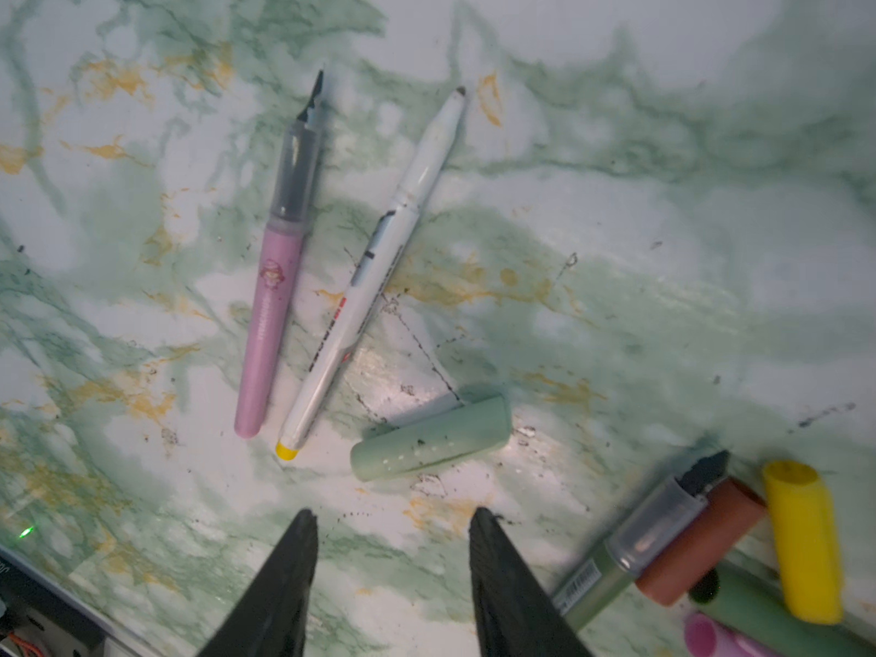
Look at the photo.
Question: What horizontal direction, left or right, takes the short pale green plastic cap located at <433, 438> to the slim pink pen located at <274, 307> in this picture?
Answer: left

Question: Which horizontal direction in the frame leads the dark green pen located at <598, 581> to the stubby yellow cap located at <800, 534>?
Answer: right

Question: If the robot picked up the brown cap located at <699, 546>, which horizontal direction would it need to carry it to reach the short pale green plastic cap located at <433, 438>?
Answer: left

